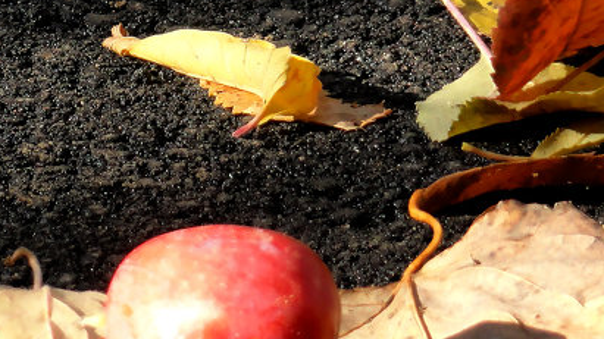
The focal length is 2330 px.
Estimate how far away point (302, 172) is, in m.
0.339
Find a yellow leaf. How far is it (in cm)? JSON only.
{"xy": [246, 77], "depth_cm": 34.4}
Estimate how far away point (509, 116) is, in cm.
34.3
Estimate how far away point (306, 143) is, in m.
0.346
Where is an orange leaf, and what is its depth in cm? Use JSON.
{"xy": [582, 3], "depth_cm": 32.4}
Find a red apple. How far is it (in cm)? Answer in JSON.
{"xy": [219, 338], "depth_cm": 28.0}
